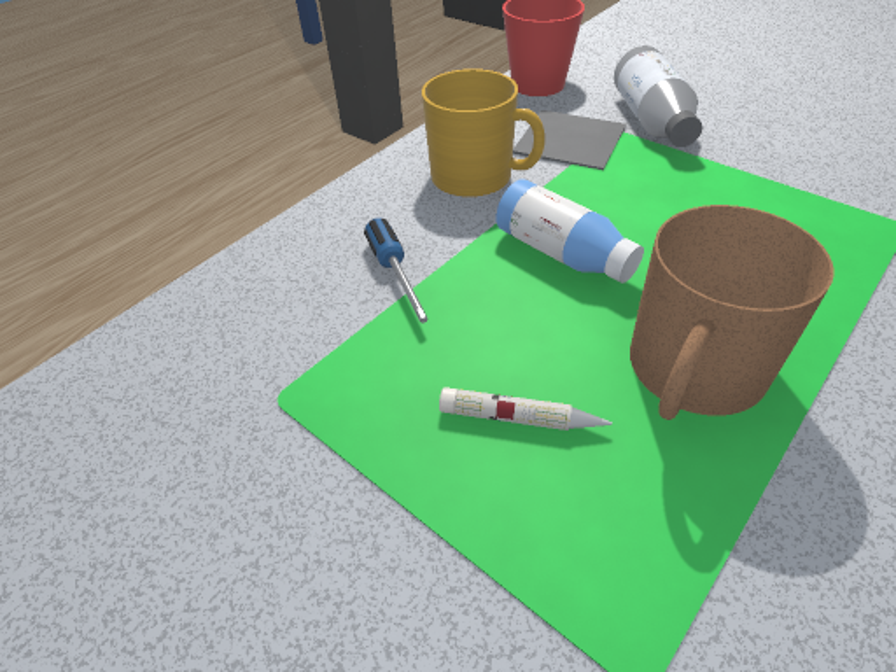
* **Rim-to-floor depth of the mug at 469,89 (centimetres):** 8
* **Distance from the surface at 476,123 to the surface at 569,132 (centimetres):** 16
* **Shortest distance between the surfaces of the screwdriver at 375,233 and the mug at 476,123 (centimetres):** 8
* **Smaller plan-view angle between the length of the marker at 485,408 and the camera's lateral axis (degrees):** 12
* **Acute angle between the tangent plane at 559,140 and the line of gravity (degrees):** 90
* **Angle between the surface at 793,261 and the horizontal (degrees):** 89
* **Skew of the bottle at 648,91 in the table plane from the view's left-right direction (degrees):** 84
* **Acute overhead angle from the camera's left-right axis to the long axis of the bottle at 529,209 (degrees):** 45
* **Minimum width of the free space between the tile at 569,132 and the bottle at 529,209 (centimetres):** 10
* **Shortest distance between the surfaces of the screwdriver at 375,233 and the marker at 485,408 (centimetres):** 6
